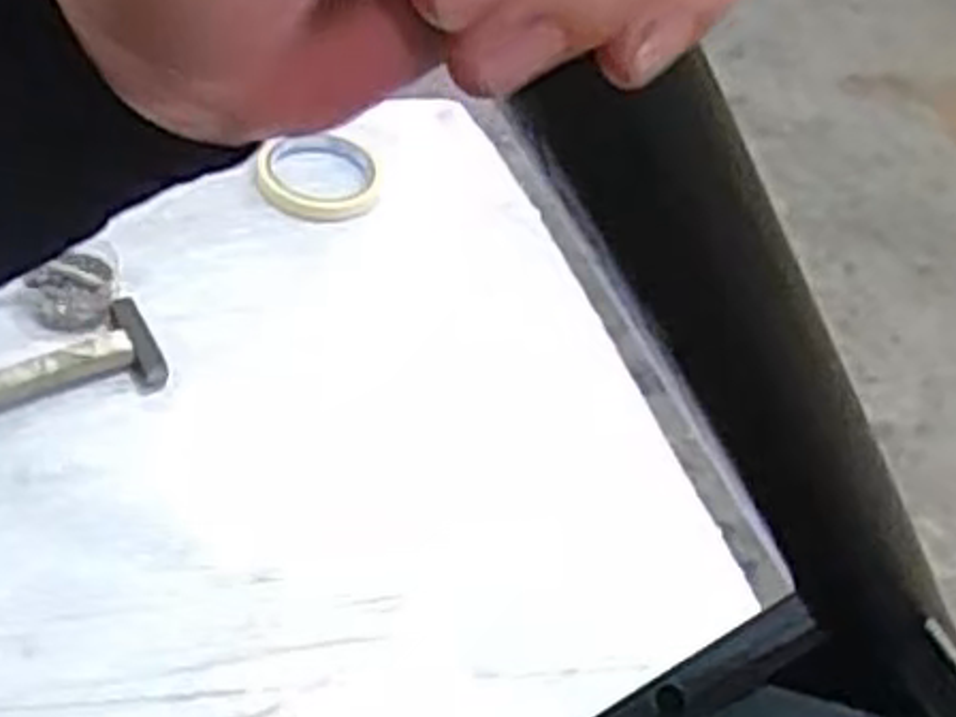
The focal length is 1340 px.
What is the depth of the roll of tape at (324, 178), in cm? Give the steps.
Endpoints: (254, 178), (379, 178)
Physical size ≈ 9.2 cm
Size in the image = 379 - 254 = 125 px
Depth = focal length * physical size / size in the image = 1340 * 9.2 / 125 = 98.6 cm
